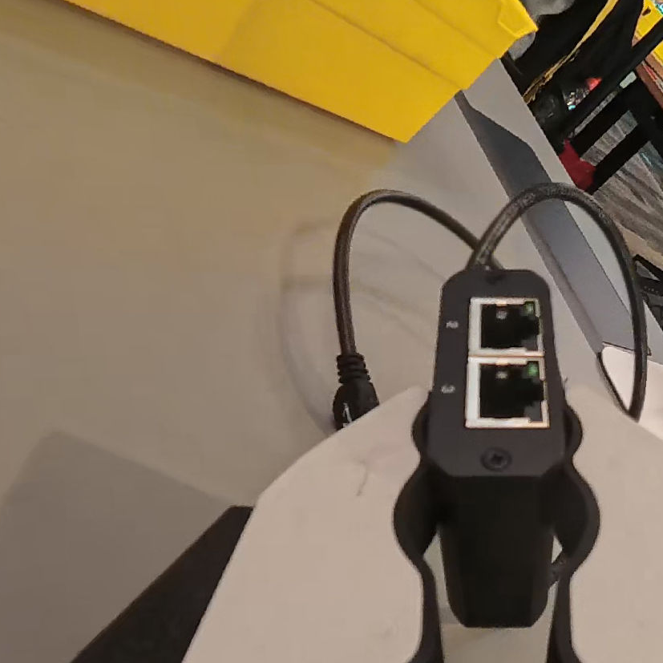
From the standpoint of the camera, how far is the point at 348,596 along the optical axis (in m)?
0.08

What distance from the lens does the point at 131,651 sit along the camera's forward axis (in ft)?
0.25

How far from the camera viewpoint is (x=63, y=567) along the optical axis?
0.16 m

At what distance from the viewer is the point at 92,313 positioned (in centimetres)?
21.5

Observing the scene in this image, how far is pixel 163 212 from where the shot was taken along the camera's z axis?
0.866 feet

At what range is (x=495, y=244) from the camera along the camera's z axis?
0.23 meters
